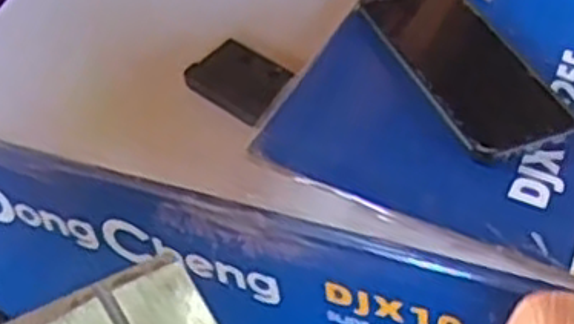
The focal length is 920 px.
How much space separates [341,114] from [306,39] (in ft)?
0.450

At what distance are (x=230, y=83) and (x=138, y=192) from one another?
92mm

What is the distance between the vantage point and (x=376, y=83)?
0.569 meters

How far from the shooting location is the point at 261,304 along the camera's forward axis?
2.020ft

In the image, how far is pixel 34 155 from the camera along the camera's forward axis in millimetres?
615

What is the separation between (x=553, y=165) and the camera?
1.755 ft

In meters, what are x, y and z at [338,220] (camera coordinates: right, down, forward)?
(0.031, 0.034, 0.544)

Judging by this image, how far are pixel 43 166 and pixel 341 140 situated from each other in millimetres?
213

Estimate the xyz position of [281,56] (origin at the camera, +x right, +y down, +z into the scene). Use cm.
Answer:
(-0.4, -7.6, 65.2)

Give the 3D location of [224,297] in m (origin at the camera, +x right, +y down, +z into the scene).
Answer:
(-0.041, 0.091, 0.623)

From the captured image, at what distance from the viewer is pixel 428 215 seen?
1.651ft

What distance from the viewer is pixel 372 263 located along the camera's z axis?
1.758 ft

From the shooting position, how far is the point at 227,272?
0.608m

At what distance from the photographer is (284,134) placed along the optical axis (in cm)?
52.3

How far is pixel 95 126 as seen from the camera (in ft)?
2.101

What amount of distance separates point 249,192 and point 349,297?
8.9 cm

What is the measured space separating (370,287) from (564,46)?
0.718ft

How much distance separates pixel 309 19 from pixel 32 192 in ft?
0.760
